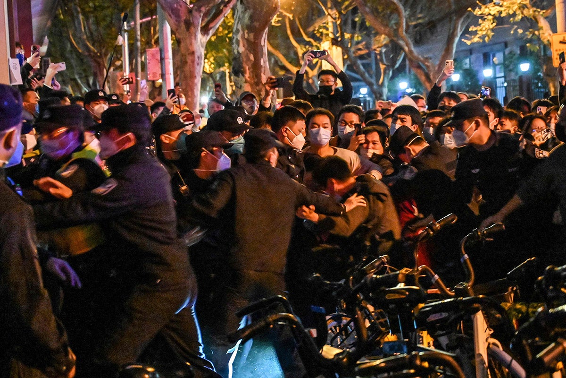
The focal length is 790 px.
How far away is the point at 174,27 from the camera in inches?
746

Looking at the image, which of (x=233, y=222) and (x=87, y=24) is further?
(x=87, y=24)

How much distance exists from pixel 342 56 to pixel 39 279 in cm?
3409

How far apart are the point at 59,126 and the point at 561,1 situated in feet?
32.8

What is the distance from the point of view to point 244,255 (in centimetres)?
585

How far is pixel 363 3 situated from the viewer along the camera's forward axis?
30.4m

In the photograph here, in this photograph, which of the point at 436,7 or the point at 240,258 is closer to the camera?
the point at 240,258

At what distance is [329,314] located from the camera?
6621mm

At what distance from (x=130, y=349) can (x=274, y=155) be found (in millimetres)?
1998

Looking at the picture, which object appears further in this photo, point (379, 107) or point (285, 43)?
point (285, 43)

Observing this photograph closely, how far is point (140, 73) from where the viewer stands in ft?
75.4

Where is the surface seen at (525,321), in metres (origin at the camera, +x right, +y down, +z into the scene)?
(1.71, 0.93, 5.56)

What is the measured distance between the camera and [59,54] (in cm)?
4203

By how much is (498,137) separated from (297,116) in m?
2.00

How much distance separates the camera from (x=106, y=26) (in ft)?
122

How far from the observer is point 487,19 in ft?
91.6

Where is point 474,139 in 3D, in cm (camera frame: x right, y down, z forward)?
(175, -45, 721)

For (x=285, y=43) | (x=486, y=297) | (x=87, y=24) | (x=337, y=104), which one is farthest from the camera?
(x=285, y=43)

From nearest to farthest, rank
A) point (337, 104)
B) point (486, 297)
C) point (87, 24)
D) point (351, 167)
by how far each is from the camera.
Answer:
point (486, 297)
point (351, 167)
point (337, 104)
point (87, 24)

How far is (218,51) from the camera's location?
3809cm

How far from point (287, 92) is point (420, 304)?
11.4 m

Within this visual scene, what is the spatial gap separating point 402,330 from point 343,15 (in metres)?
36.5

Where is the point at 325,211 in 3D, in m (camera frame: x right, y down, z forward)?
(0.33, 0.18, 6.15)
